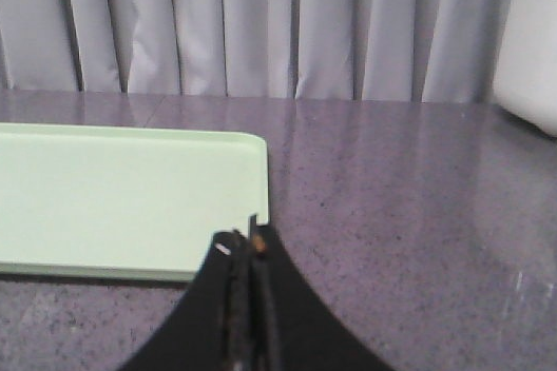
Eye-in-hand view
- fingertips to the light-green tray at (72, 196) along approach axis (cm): 27.3
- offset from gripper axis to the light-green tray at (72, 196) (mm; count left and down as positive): (+137, +128)
